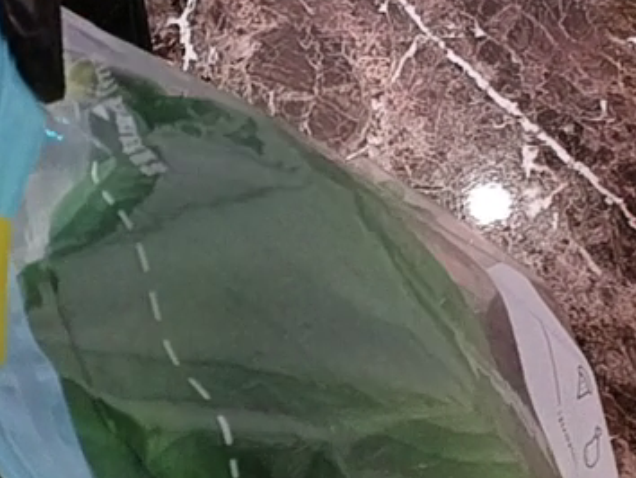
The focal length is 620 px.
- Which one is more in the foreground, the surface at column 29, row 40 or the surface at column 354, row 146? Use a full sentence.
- Checking the surface at column 29, row 40 against the surface at column 354, row 146, the one with less depth is the surface at column 29, row 40.
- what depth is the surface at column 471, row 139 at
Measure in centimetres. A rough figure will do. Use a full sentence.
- The distance between the lens and the surface at column 471, row 139 is 34 centimeters.
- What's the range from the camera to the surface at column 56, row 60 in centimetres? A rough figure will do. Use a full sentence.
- The surface at column 56, row 60 appears at a camera distance of 6 centimeters.
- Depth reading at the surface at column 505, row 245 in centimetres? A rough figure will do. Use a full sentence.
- The surface at column 505, row 245 lies at roughly 31 centimeters from the camera.
